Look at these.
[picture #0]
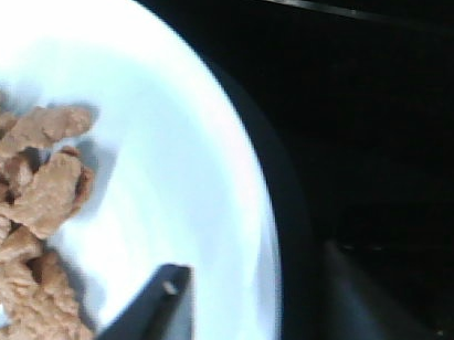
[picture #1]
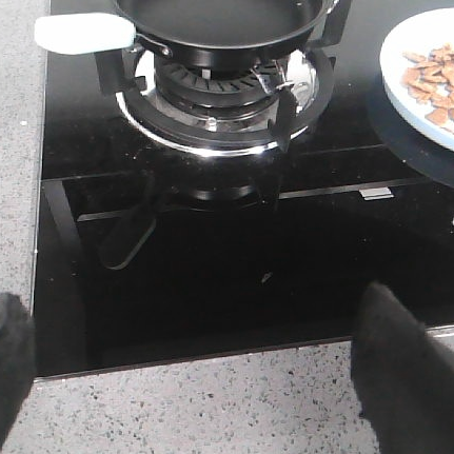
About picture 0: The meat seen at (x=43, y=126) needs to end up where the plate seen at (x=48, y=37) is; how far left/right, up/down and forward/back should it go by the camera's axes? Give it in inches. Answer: 0 inches right, then 1 inch up, then 0 inches forward.
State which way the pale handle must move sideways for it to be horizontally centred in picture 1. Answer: Right.
